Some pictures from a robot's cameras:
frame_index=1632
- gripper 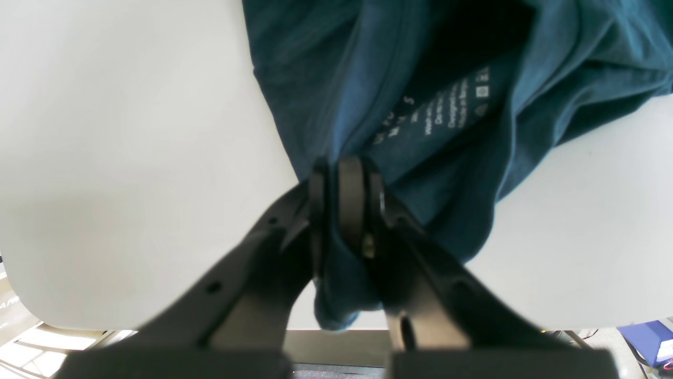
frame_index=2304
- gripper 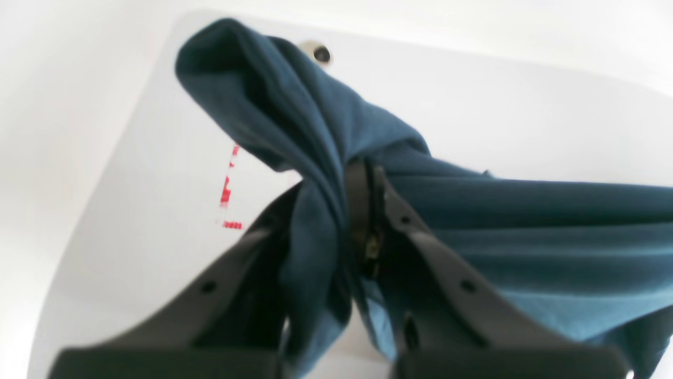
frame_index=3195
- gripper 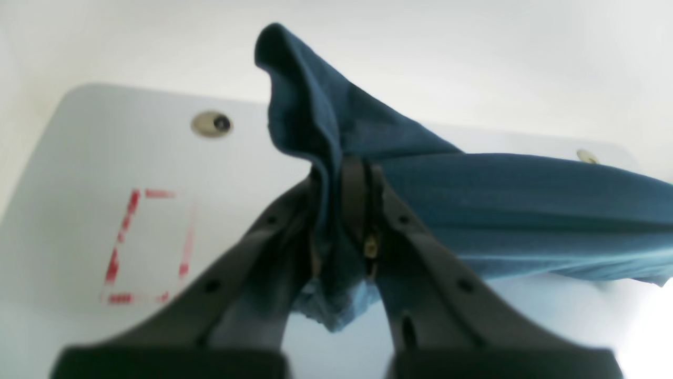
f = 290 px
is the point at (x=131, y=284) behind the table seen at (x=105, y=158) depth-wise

no

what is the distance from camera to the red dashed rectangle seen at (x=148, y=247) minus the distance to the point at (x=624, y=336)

about -2.9 inches

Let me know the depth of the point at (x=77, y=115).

about 16.1 inches

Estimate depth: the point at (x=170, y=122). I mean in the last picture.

about 17.3 inches

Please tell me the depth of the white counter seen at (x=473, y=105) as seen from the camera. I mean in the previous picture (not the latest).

about 18.3 inches

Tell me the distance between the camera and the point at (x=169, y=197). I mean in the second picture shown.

about 13.1 inches

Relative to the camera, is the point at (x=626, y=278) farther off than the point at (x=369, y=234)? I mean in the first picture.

yes

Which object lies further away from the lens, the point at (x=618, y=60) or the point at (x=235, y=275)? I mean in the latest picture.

the point at (x=618, y=60)

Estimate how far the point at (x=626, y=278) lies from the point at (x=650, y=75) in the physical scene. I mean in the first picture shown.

about 4.5 inches

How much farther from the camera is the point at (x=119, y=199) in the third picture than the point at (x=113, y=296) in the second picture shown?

3.1 inches

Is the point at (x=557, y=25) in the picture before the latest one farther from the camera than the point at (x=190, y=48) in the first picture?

yes

